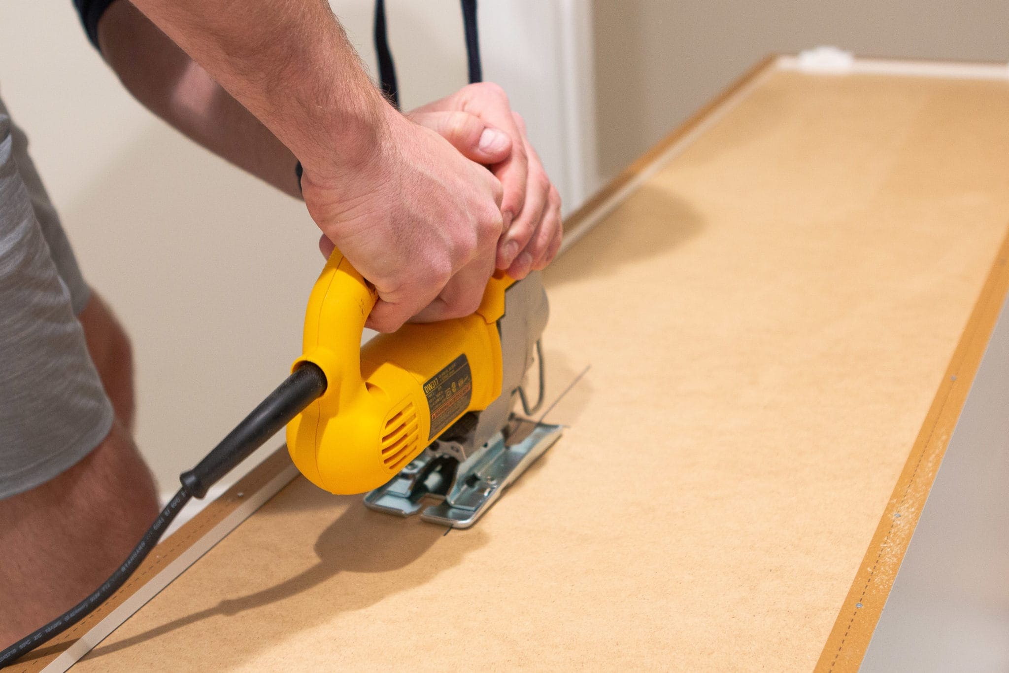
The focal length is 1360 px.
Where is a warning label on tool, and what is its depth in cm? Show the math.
Position in the image: (448, 394)
Opposite edges: (431, 438), (464, 353)
Size in pixels = √((464 - 431)² + (438 - 353)²) = 91 px
Physical size ≈ 5.9 cm
Distance = focal length × physical size / size in pixels = 1360 × 5.9 / 91 = 88.2 cm
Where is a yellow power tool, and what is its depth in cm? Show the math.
Position in the image: (421, 400)
Opposite edges: (289, 422), (542, 392)
Size in pixels = √((542 - 289)² + (422 - 392)²) = 255 px
Physical size ≈ 16.4 cm
Distance = focal length × physical size / size in pixels = 1360 × 16.4 / 255 = 87.5 cm
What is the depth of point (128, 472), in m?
0.974
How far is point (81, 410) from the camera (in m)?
0.909
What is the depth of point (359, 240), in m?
0.810
